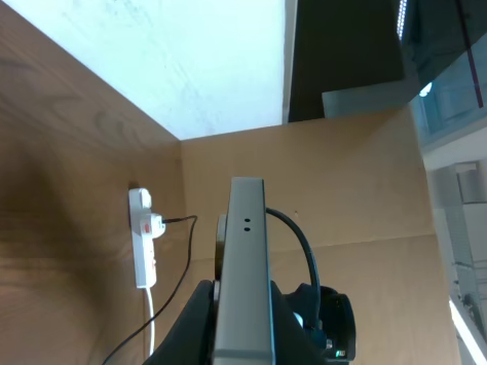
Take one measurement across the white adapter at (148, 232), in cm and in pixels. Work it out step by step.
Actual size ≈ 20.4 cm
Edges: (144, 189), (153, 284)
Apparent size = sqrt((153 - 144)^2 + (284 - 189)^2) = 95 px
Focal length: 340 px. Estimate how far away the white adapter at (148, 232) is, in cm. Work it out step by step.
Depth = focal length * actual size / apparent size = 340 * 20.4 / 95 = 73.0 cm
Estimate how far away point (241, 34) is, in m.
0.567
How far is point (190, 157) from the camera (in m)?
1.156
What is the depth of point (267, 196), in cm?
108.7
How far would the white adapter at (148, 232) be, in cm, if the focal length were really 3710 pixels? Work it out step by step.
Depth = focal length * actual size / apparent size = 3710 * 20.4 / 95 = 796.7 cm
